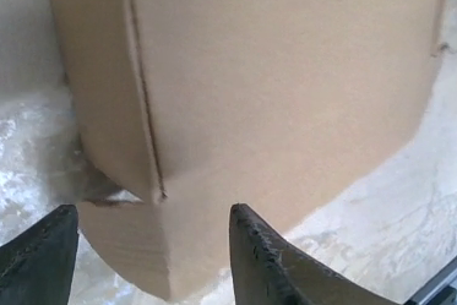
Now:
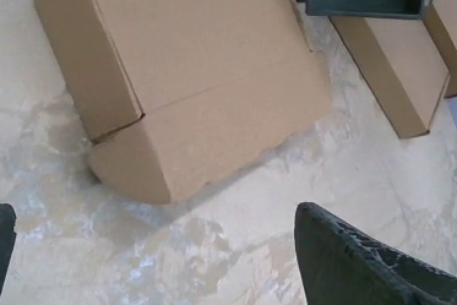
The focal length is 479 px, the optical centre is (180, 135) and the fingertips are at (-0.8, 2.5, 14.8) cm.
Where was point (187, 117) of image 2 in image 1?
[226, 189]
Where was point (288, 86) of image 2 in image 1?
[380, 114]
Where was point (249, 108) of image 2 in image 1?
[316, 157]
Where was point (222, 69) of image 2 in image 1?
[302, 104]
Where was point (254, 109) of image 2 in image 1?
[322, 157]
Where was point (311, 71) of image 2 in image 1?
[419, 86]
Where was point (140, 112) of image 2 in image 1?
[159, 192]
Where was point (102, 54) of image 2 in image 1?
[123, 93]
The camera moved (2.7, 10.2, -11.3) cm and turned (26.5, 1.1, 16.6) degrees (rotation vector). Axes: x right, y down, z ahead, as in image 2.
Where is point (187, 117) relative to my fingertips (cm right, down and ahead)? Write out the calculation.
In image 1: (226, 189)
Lens distortion: small
With the camera's turn undone = (226, 189) rotated by (-26.5, -1.1, -16.6) degrees = (276, 423)
Shift in y = 423 - 117 = 306 px
Pixels from centre = 423 - 135 = 288 px
Depth = (focal length * move down - pixels from centre * move ahead) / shift = (479 * 10.2 - 288 * (-11.3)) / 306 = (4885.8 - (-3254.4)) / 306 = 8140.2 / 306 = 26.6 cm
Right of the camera = (x - centre x) * depth / focal length = (187 - 180) * 26.6 / 479 = 0.4 cm
Down from the camera = (y - centre y) * depth / focal length = (117 - 135) * 26.6 / 479 = -1.0 cm
Offset = (right, down, depth) - fingertips = (0.4, -1.0, 26.6) - (-0.8, 2.5, 14.8) = (1.2, -3.5, 11.8) cm
Would closing now pinch that exact spot? no
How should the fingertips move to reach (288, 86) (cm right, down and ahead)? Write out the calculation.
In image 1: (380, 114)
Lens distortion: small
With the camera's turn undone = (380, 114) rotated by (-26.5, -1.1, -16.6) degrees = (400, 282)
Shift in y = 282 - 86 = 196 px
Pixels from centre = 282 - 135 = 147 px
Depth = (focal length * move down - pixels from centre * move ahead) / shift = (479 * 10.2 - 147 * (-11.3)) / 196 = (4885.8 - (-1661.1)) / 196 = 6546.9 / 196 = 33.4 cm
Right of the camera = (x - centre x) * depth / focal length = (288 - 180) * 33.4 / 479 = 7.5 cm
Down from the camera = (y - centre y) * depth / focal length = (86 - 135) * 33.4 / 479 = -3.4 cm
Offset = (right, down, depth) - fingertips = (7.5, -3.4, 33.4) - (-0.8, 2.5, 14.8) = (8.3, -5.9, 18.6) cm
Would closing now pinch that exact spot? no
